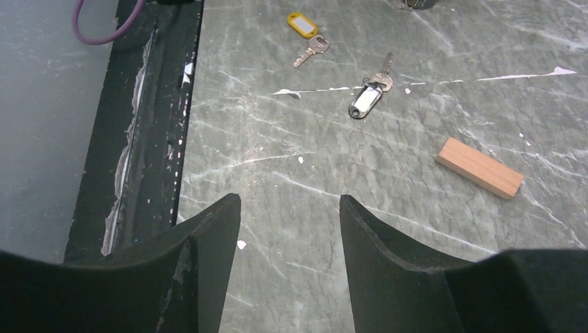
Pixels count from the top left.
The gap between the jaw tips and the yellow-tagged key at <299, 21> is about 31 cm.
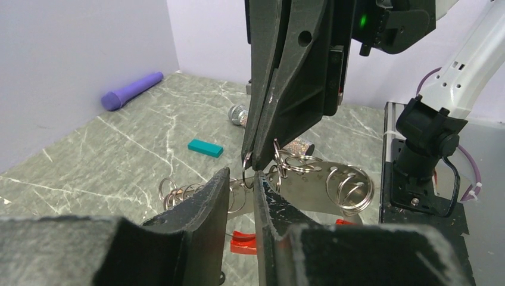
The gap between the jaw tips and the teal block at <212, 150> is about 41 cm.
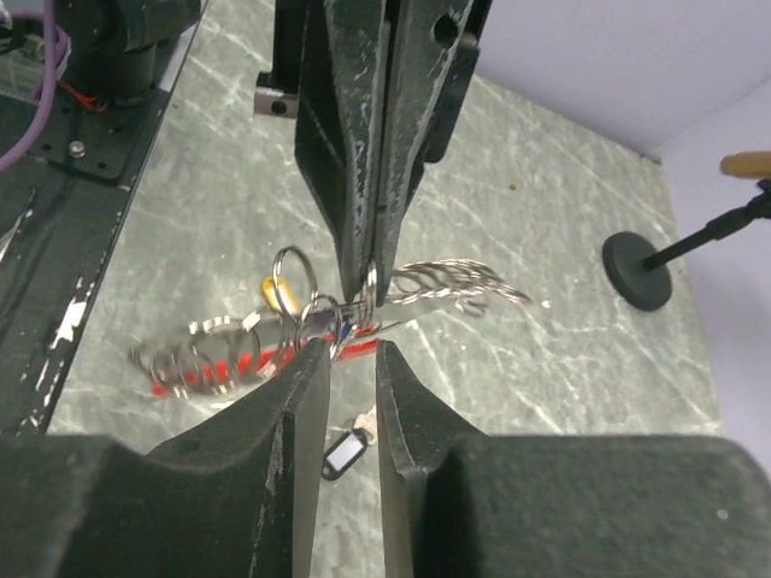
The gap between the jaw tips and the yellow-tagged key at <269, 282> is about 31 cm.
